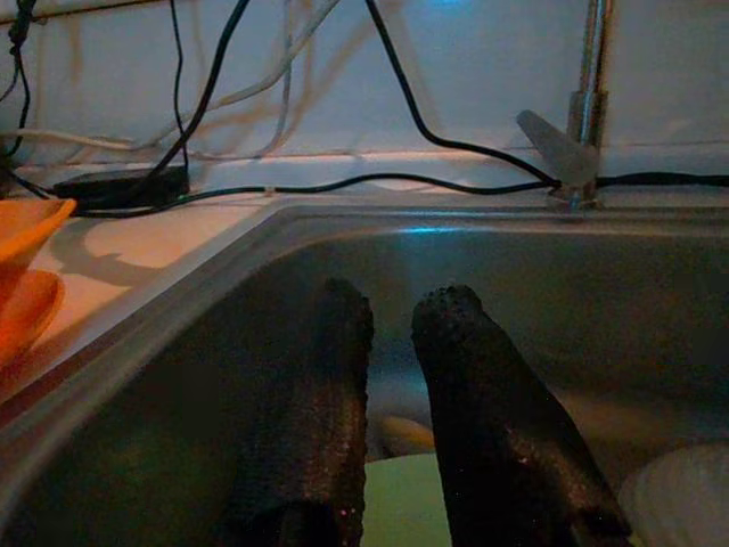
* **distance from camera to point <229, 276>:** 31 cm
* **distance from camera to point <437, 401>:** 8 cm
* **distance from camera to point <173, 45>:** 44 cm
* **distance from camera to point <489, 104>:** 39 cm
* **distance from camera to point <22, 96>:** 53 cm
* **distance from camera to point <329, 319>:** 8 cm
